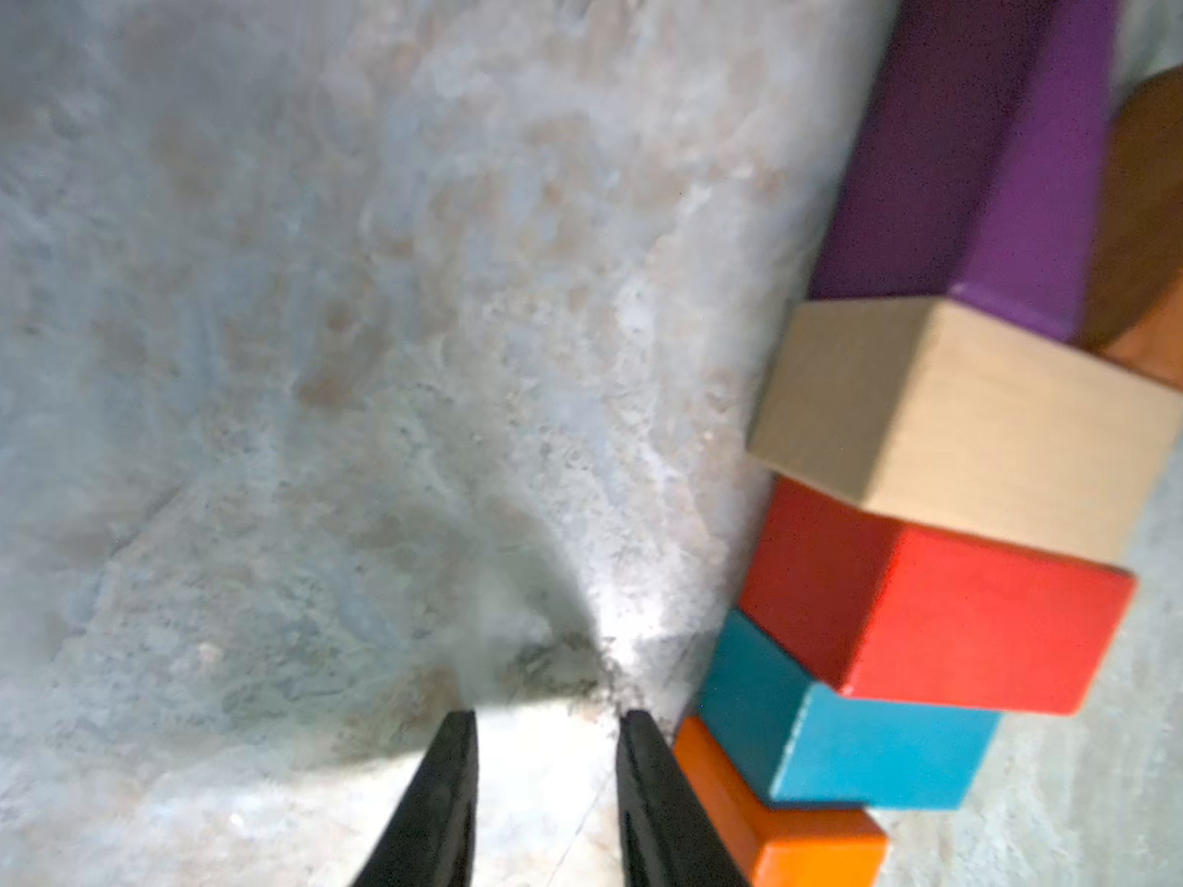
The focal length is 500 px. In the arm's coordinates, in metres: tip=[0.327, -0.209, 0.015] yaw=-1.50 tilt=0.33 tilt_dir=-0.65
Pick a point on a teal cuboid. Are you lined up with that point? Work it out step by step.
Teal cuboid: pixel (816, 746)
Where the gripper would land: (536, 707)
Gap right in the image ≈ 0.046 m
Gap up in the image ≈ 0.003 m
Image right, in the arm's axes = (cos(yaw), sin(yaw)) = (cos(-1.50), sin(-1.50)) = (0.071, -0.997)
Image up, in the arm's axes = (-sin(yaw), cos(yaw)) = (0.997, 0.071)
Move = gap right × image right + gap up × image up = 0.046 × (0.071, -0.997) + 0.003 × (0.997, 0.071) = (0.006, -0.046) m
New position = tip + move = (0.327, -0.209) + (0.006, -0.046) = (0.333, -0.255) m
Distance to move = √(0.006² + (-0.046)²) = 0.046 m
Lined up (within 0.02 m)? 0.046 ≥ 0.02, so no
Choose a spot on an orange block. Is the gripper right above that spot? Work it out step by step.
Orange block: pixel (821, 848)
Where the gripper would land: (536, 707)
Gap right in the image ≈ 0.047 m
Gap up in the image ≈ -0.015 m
Image right, in the arm's axes = (cos(yaw), sin(yaw)) = (cos(-1.50), sin(-1.50)) = (0.071, -0.997)
Image up, in the arm's axes = (-sin(yaw), cos(yaw)) = (0.997, 0.071)
Move = gap right × image right + gap up × image up = 0.047 × (0.071, -0.997) + (-0.015) × (0.997, 0.071) = (-0.012, -0.048) m
New position = tip + move = (0.327, -0.209) + (-0.012, -0.048) = (0.315, -0.257) m
Distance to move = √((-0.012)² + (-0.048)²) = 0.049 m
Lined up (within 0.02 m)? 0.049 ≥ 0.02, so no
